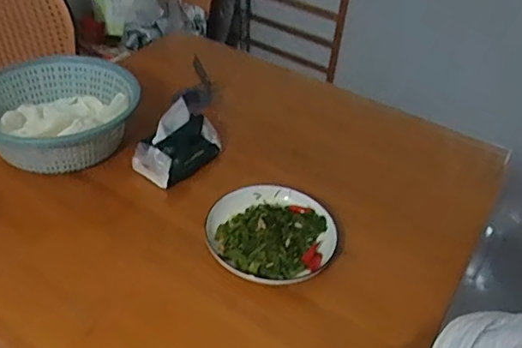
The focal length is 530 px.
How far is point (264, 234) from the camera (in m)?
0.806
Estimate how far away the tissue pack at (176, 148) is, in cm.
96.2
